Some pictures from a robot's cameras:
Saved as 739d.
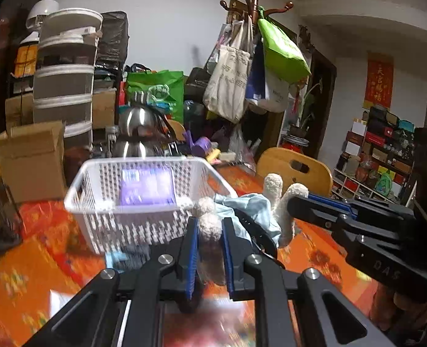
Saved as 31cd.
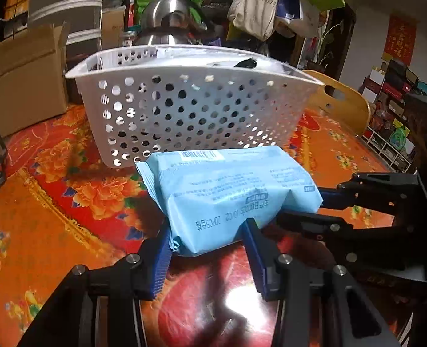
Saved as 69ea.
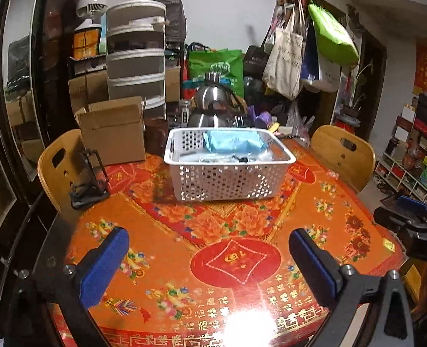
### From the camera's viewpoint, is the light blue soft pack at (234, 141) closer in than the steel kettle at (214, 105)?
Yep

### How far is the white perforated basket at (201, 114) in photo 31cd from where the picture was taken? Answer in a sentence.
The white perforated basket at (201, 114) in photo 31cd sits 6.9 inches from the camera.

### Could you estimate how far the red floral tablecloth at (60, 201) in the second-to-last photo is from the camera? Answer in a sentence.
The image puts the red floral tablecloth at (60, 201) in the second-to-last photo at a depth of 6.3 inches.

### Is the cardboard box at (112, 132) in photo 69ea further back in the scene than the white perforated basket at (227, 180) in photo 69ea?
Yep

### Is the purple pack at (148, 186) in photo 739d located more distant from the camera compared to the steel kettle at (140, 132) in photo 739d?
Nope

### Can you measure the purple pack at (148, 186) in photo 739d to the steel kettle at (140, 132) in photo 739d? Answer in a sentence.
The direct distance between the purple pack at (148, 186) in photo 739d and the steel kettle at (140, 132) in photo 739d works out to 7.2 inches.

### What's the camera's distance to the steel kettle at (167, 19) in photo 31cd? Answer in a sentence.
The distance from the camera to the steel kettle at (167, 19) in photo 31cd is 11.3 inches.

